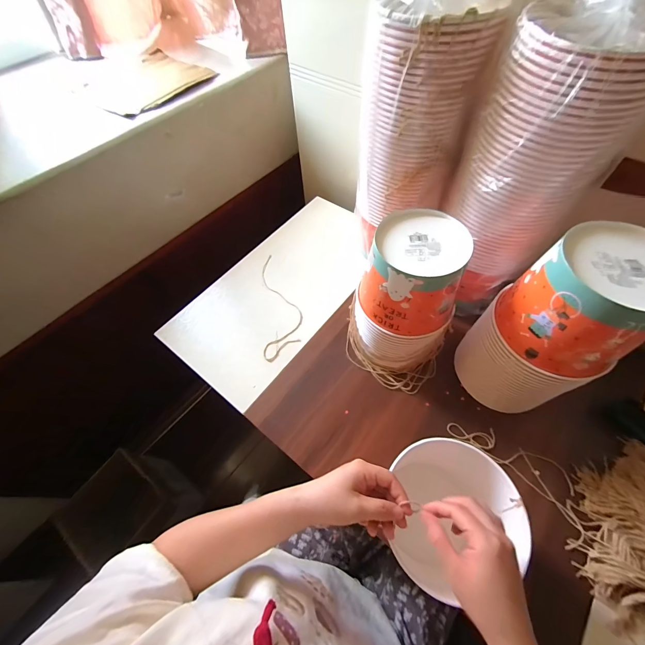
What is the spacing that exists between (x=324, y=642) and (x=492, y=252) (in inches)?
21.33

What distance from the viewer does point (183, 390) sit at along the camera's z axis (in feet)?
4.35

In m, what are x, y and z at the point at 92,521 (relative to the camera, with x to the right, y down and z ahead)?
(-0.771, 0.665, 0.989)

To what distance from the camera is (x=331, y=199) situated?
103.5 cm

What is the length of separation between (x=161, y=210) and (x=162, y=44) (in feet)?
3.26

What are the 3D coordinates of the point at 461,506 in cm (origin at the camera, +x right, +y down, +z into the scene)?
(14.2, 18.8, 30.2)

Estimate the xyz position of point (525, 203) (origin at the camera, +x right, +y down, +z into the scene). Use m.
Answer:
(0.270, -0.159, 0.393)

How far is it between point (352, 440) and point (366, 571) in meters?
0.24

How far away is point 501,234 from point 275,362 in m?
0.46

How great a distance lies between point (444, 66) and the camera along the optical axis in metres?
0.37

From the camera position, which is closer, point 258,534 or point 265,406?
point 258,534

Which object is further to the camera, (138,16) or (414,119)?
(138,16)

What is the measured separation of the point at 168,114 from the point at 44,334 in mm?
631

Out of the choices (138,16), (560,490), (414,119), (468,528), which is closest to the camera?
(468,528)

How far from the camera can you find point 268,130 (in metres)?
0.99

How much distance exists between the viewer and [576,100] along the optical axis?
11.63 inches

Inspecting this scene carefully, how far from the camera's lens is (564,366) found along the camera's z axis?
380mm

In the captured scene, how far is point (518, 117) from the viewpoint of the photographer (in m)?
0.34

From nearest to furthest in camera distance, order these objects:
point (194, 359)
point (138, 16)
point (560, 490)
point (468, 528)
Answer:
point (468, 528), point (560, 490), point (194, 359), point (138, 16)

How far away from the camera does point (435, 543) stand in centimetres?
28.2

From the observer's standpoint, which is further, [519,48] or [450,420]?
[450,420]

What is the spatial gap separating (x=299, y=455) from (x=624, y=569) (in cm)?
47.3

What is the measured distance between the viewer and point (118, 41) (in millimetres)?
1009
